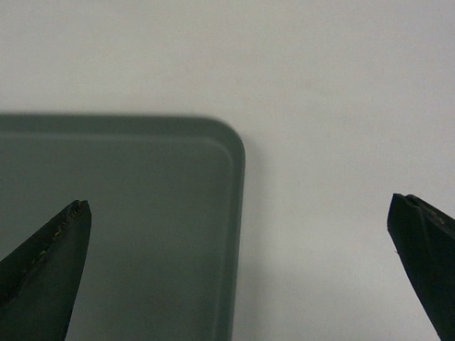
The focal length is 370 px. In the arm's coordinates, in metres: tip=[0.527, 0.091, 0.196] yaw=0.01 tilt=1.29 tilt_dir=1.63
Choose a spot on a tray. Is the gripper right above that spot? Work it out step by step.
Tray: at (149, 234)
Where the gripper would land: (256, 330)
Gap right in the picture ≈ -0.062 m
Gap up in the picture ≈ 0.054 m
Picture right, in the arm's axes = (cos(yaw), sin(yaw)) = (cos(0.01), sin(0.01)) = (1.000, 0.010)
Picture up, in the arm's axes = (-sin(yaw), cos(yaw)) = (-0.010, 1.000)
Move = gap right × picture right + gap up × picture up = -0.062 × (1.000, 0.010) + 0.054 × (-0.010, 1.000) = (-0.063, 0.053) m
New position = tip + move = (0.527, 0.091) + (-0.063, 0.053) = (0.464, 0.144) m
Length of the move = √((-0.063)² + 0.053²) = 0.082 m
Lined up (within 0.02 m)? 0.082 ≥ 0.02, so no
